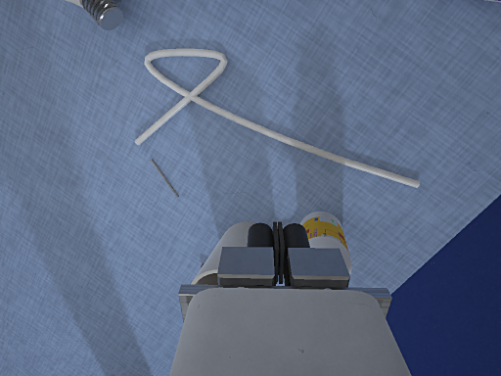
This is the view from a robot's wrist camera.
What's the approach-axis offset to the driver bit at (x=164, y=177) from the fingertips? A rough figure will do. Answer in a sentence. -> The approach depth from the fingertips to the driver bit at (x=164, y=177) is about 15 cm.
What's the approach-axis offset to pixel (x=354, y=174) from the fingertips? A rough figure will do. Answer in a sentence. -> The approach depth from the fingertips to pixel (x=354, y=174) is about 12 cm.
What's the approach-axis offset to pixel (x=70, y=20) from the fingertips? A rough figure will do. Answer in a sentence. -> The approach depth from the fingertips to pixel (x=70, y=20) is about 20 cm.
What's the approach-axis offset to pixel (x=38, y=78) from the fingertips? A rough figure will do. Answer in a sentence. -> The approach depth from the fingertips to pixel (x=38, y=78) is about 20 cm.
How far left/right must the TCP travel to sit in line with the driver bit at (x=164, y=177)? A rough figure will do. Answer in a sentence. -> In the left-right direction, the driver bit at (x=164, y=177) is displaced from the claw by 12 cm left.
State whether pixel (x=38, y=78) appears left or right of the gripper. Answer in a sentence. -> Relative to the end effector, pixel (x=38, y=78) falls on the left.
